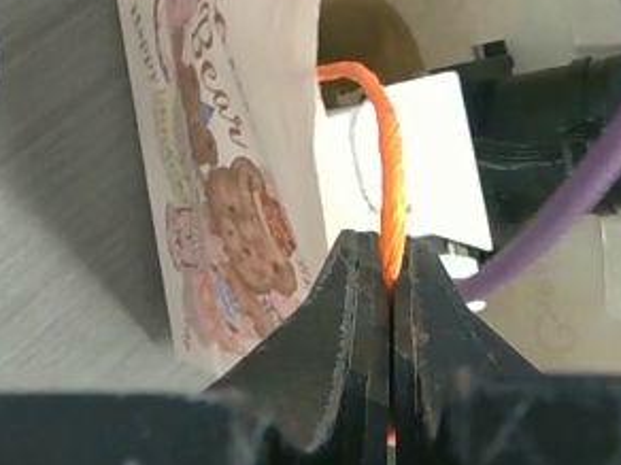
Q1. In this image, is the surface at (x=530, y=429) over 1 cm away from the camera? (yes/no)
A1. Yes.

Q2. In this picture, how far from the camera is the surface at (x=103, y=219)? Reply in plain English.
A2. 47.1 cm.

Q3. If I'm looking through this camera, how far away is the surface at (x=164, y=204)? Reply in plain English.
A3. Estimated at 43.8 cm.

Q4. Distance of the surface at (x=530, y=429) relative to the surface at (x=485, y=444)? Reply in plain English.
A4. About 0.2 cm apart.

Q5. Give me the depth of the surface at (x=485, y=444). Reply in plain English.
A5. The depth is 3.5 cm.

Q6. What's the camera's distance to the surface at (x=143, y=281)? Reply in plain English.
A6. About 48.8 cm.

